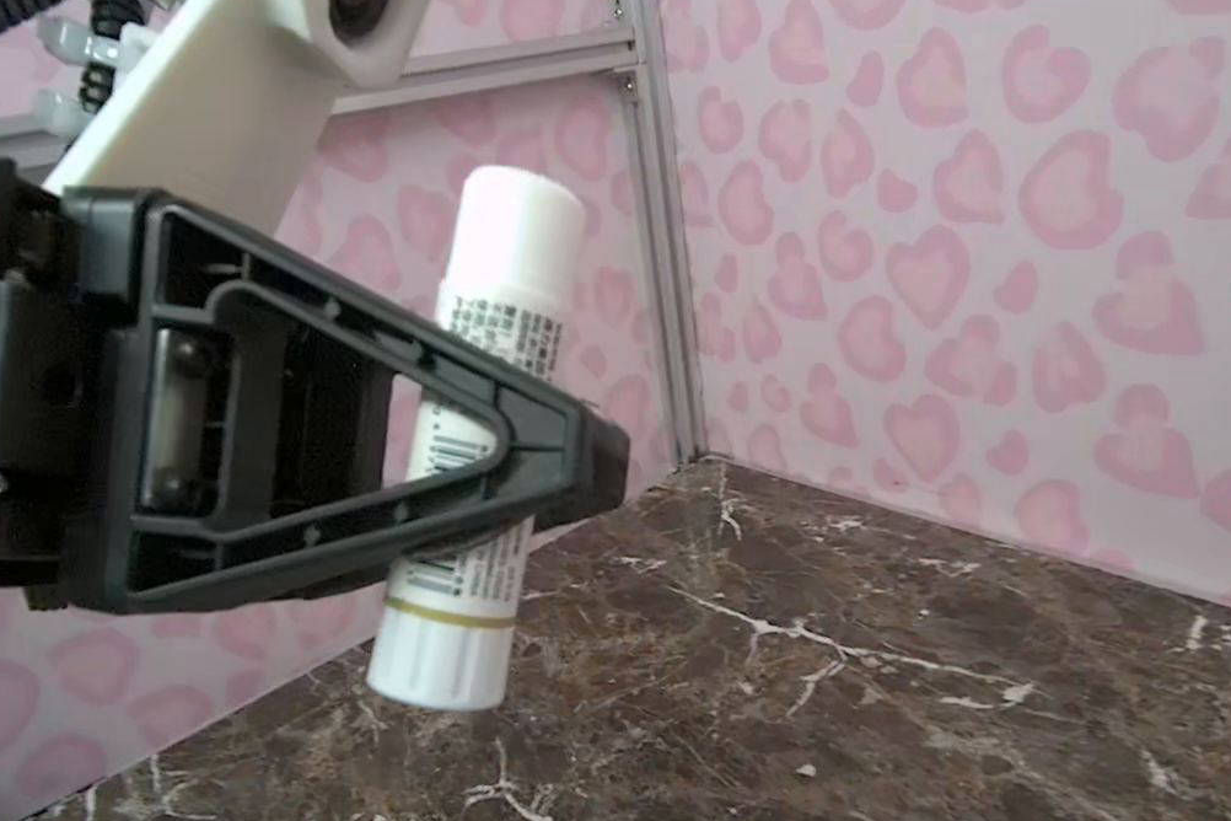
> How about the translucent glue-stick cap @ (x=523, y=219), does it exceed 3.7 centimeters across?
no
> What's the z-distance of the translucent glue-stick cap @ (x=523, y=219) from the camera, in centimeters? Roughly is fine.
about 15 centimeters
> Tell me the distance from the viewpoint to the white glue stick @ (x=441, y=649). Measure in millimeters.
about 145 millimeters
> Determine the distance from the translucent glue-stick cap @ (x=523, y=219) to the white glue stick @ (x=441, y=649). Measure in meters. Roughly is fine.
about 0.07 meters
